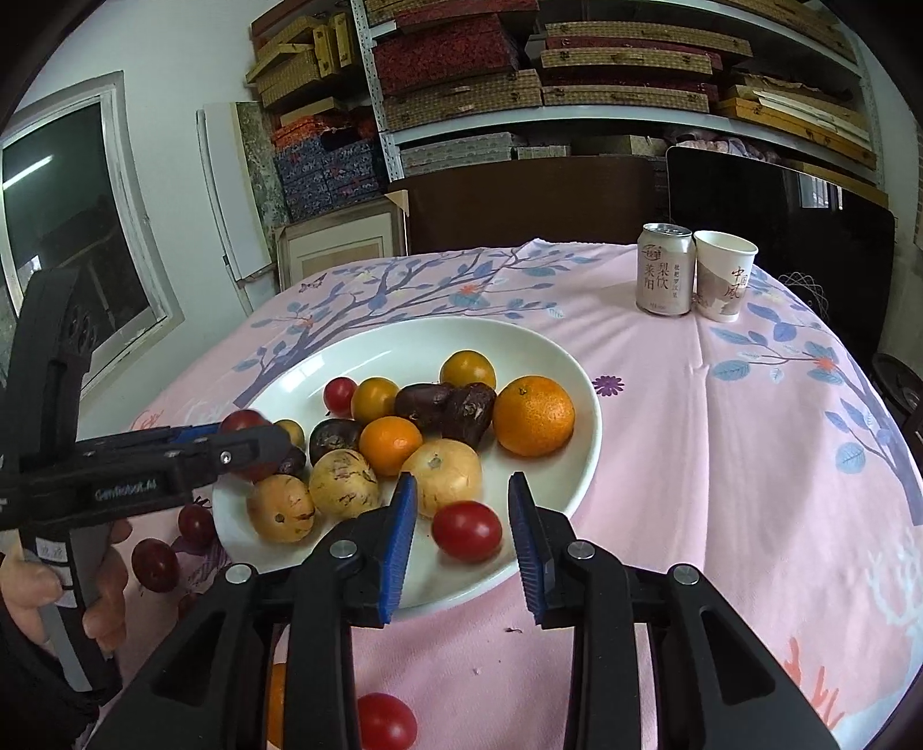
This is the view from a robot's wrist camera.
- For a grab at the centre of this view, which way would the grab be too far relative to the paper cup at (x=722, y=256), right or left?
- Left
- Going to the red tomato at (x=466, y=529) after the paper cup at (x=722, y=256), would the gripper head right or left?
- Left
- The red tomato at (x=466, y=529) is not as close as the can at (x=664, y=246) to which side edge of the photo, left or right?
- Right
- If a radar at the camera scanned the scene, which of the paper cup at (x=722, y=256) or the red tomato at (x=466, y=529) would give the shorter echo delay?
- The red tomato
